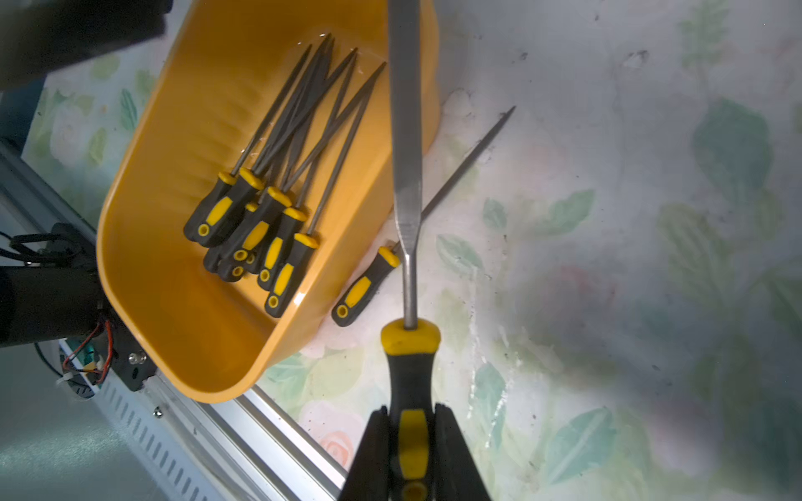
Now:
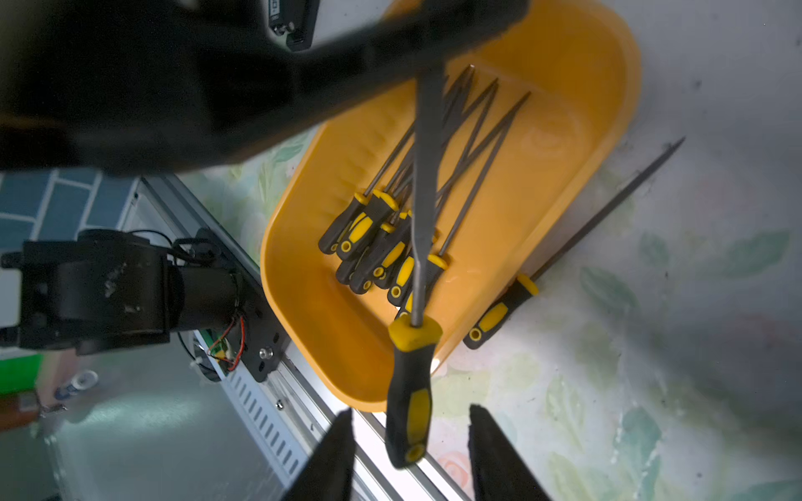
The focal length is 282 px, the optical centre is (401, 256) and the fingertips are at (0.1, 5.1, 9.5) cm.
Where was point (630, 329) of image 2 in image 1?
[478, 290]
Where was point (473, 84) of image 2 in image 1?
[335, 51]
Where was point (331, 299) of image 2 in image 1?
[205, 289]
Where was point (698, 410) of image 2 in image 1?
[532, 358]
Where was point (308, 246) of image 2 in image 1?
[172, 233]
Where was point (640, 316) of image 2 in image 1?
[485, 278]
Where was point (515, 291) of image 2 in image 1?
[377, 264]
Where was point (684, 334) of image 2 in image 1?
[520, 290]
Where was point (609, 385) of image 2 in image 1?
[464, 346]
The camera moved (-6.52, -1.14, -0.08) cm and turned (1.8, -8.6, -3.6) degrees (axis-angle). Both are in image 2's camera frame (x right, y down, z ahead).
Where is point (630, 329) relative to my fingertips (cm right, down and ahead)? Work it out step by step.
Match in image 1: (478, 290)
Lens distortion: small
Corrected for the turn = (478, 290) rotated by (-1.8, 8.6, 3.6) degrees = (523, 308)
Shift in x = 523 - 630 = -107 px
Pixels from centre = 523 - 401 = 122 px
Depth = (focal length * move right - pixels from centre * move ahead) / shift = (282 * (-6.52) - 122 * (-0.08)) / (-107) = (-1838.64 - (-9.76)) / (-107) = -1828.88 / (-107) = 17.1 cm
Right of the camera ≈ 13.9 cm
Down from the camera ≈ 4.1 cm
From the fingertips = (right, down, depth) - fingertips = (13.9, 4.1, 17.1) - (0.1, 5.1, 9.5) = (13.8, -1.0, 7.6) cm
If I closed now, would that point be between the fingertips? no
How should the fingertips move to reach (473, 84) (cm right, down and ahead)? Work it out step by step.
Match in image 1: (335, 51)
Lens distortion: small
Corrected for the turn = (335, 51) rotated by (-1.8, 8.6, 3.6) degrees = (391, 66)
Shift in x = 391 - 473 = -82 px
Pixels from centre = 391 - 401 = -10 px
Depth = (focal length * move right - pixels from centre * move ahead) / shift = (282 * (-6.52) - (-10) * (-0.08)) / (-82) = (-1838.64 - 0.8) / (-82) = -1839.44 / (-82) = 22.4 cm
Right of the camera ≈ 5.7 cm
Down from the camera ≈ -12.8 cm
From the fingertips = (right, down, depth) - fingertips = (5.7, -12.8, 22.4) - (0.1, 5.1, 9.5) = (5.6, -17.9, 12.9) cm
If I closed now, would that point be between the fingertips? no
